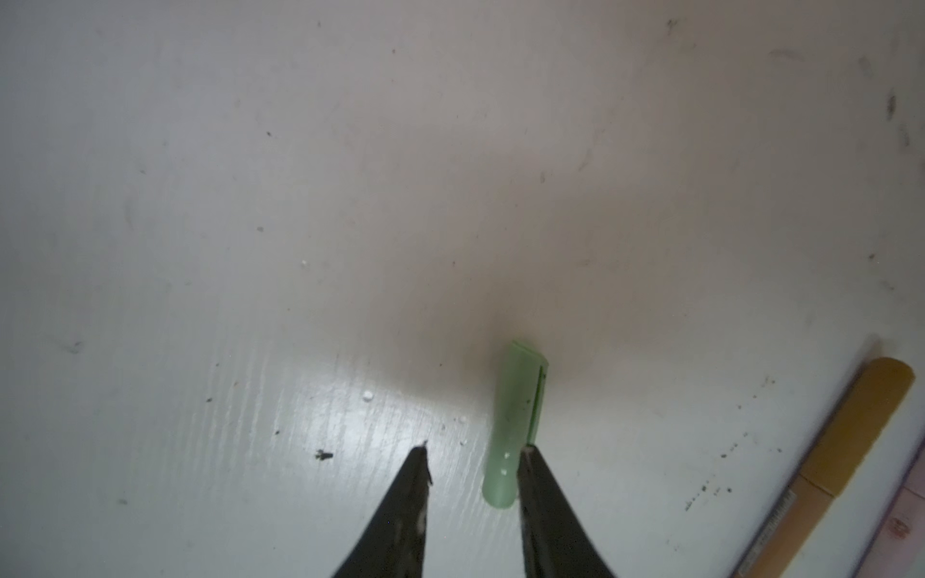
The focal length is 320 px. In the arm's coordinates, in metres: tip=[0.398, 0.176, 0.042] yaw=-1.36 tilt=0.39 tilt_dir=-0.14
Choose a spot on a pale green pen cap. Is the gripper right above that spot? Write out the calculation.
Pale green pen cap: pixel (515, 405)
Spot straight below the gripper: (460, 413)
Gap right in the picture ≈ 0.020 m
Gap up in the picture ≈ 0.004 m
Picture right, in the arm's axes = (cos(yaw), sin(yaw)) = (cos(-1.36), sin(-1.36)) = (0.209, -0.978)
Picture up, in the arm's axes = (-sin(yaw), cos(yaw)) = (0.978, 0.209)
Move = gap right · picture right + gap up · picture up = 0.020 · (0.209, -0.978) + 0.004 · (0.978, 0.209) = (0.008, -0.019) m
Goal = tip + move = (0.398, 0.176) + (0.008, -0.019) = (0.406, 0.157) m
Distance to move = √(0.008² + (-0.019)²) = 0.021 m
Lined up (within 0.02 m)? 0.021 ≥ 0.02, so no
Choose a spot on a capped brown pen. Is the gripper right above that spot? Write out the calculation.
Capped brown pen: pixel (840, 440)
Spot straight below the gripper: (460, 413)
Gap right in the picture ≈ 0.162 m
Gap up in the picture ≈ -0.015 m
Picture right, in the arm's axes = (cos(yaw), sin(yaw)) = (cos(-1.36), sin(-1.36)) = (0.209, -0.978)
Picture up, in the arm's axes = (-sin(yaw), cos(yaw)) = (0.978, 0.209)
Move = gap right · picture right + gap up · picture up = 0.162 · (0.209, -0.978) + (-0.015) · (0.978, 0.209) = (0.019, -0.162) m
Goal = tip + move = (0.398, 0.176) + (0.019, -0.162) = (0.417, 0.014) m
Distance to move = √(0.019² + (-0.162)²) = 0.163 m
Lined up (within 0.02 m)? 0.163 ≥ 0.02, so no
